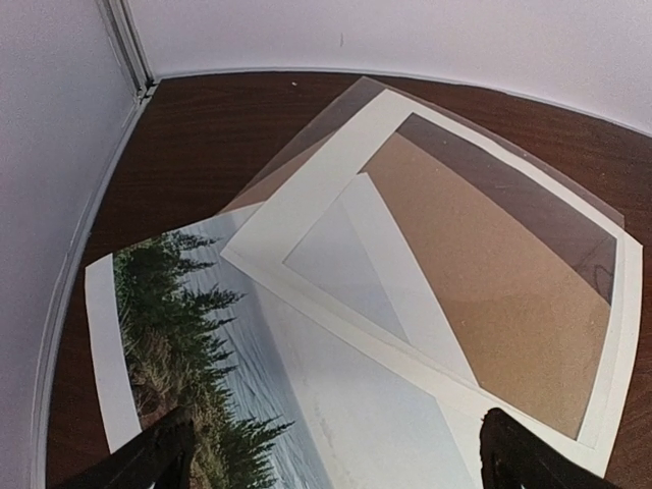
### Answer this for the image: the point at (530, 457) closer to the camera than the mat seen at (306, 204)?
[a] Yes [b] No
[a] Yes

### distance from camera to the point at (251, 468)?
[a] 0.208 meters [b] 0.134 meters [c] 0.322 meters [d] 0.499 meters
[a] 0.208 meters

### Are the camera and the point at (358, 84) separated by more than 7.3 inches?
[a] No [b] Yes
[b] Yes

